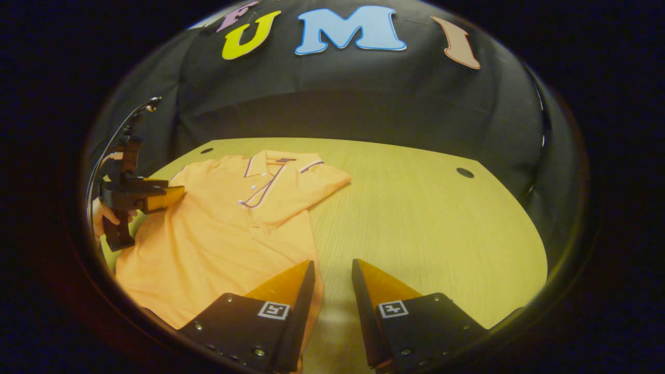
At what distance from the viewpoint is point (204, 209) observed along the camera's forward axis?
0.683 feet

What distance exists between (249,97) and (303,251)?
0.622 meters

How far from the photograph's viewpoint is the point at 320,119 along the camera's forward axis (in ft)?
1.565

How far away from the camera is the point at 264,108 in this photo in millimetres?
488

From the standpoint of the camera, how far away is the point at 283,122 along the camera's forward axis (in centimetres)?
50.9

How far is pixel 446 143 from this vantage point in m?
0.426

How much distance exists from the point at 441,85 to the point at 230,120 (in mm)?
775

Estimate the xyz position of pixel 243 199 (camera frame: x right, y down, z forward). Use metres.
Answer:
(-0.141, 0.015, 0.234)

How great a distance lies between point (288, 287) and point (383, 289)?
0.205 feet

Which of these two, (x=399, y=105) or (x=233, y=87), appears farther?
(x=233, y=87)

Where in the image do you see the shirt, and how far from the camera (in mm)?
(223, 228), 186 mm

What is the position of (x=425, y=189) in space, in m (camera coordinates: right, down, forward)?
(0.167, -0.003, 0.271)

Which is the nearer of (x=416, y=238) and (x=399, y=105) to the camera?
(x=416, y=238)

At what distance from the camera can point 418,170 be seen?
33.5cm

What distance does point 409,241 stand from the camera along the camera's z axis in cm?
17.8

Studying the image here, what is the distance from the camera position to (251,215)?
19.6 centimetres

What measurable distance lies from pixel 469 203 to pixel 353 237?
23.5 centimetres

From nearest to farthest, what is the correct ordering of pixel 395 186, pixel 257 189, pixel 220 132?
pixel 257 189 → pixel 395 186 → pixel 220 132
